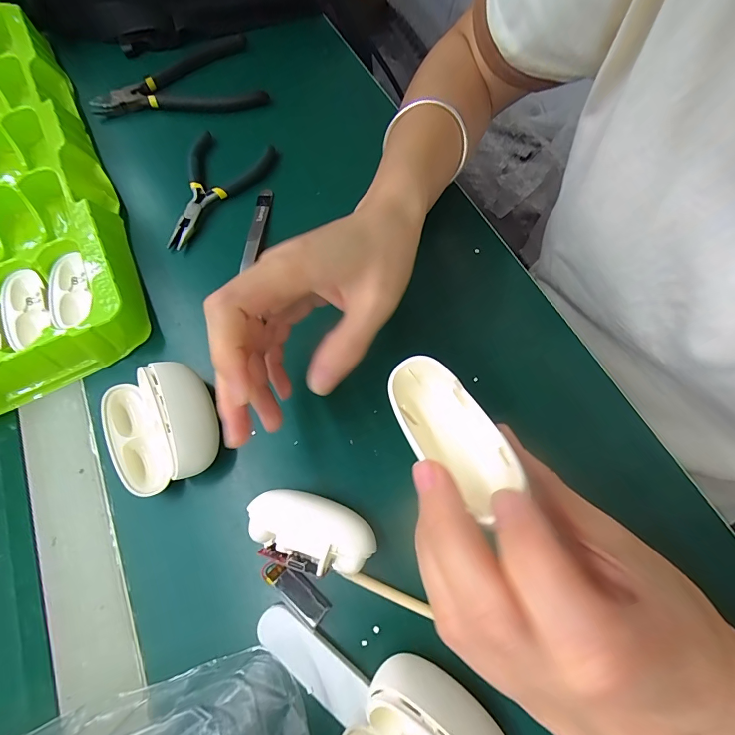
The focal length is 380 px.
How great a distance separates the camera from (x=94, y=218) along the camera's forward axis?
259 millimetres

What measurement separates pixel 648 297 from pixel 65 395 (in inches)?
13.85

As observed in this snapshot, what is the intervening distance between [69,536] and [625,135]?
1.162 feet

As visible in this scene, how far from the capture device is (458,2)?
1.159 metres

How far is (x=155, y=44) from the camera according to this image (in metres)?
0.380

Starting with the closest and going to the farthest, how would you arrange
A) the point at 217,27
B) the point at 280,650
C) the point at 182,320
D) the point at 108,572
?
the point at 280,650, the point at 108,572, the point at 182,320, the point at 217,27

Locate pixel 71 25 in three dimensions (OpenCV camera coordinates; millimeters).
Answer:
(-305, -352, 392)

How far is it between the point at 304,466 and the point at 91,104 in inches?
14.85

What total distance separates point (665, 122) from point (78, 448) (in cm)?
34.7

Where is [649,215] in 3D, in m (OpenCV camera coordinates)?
(0.141, -0.076, 0.190)

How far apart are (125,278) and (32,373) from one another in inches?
3.10

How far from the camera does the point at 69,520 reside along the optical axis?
213 mm

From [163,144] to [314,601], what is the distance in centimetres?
40.2

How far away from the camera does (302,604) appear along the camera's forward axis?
0.614ft

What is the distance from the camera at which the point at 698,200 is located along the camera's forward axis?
0.174m

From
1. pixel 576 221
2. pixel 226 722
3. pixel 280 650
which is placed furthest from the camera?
pixel 576 221

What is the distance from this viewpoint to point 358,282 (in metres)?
0.172

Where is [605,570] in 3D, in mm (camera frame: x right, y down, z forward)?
(72, 61, 114)

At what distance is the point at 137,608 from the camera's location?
0.197 meters

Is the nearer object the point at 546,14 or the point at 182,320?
the point at 546,14

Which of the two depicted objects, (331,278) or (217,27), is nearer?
(331,278)

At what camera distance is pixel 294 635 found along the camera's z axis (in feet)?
0.603

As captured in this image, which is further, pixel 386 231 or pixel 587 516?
pixel 386 231
